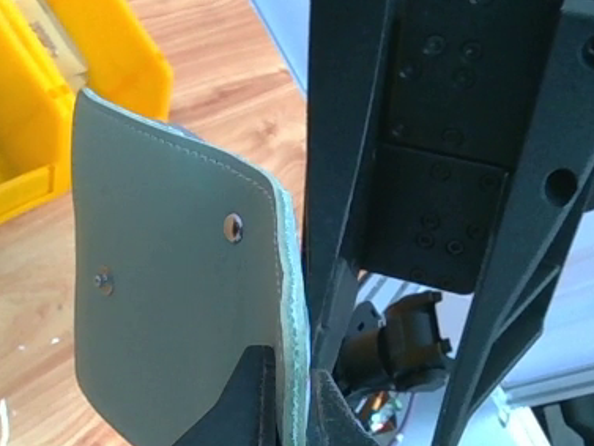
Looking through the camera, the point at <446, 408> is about 16.5cm away.
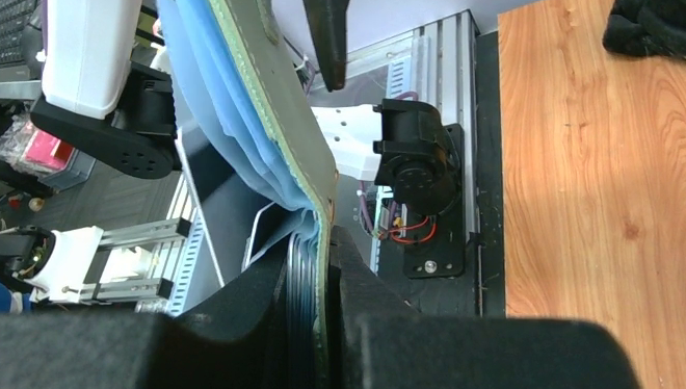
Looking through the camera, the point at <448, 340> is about 3.4cm away.
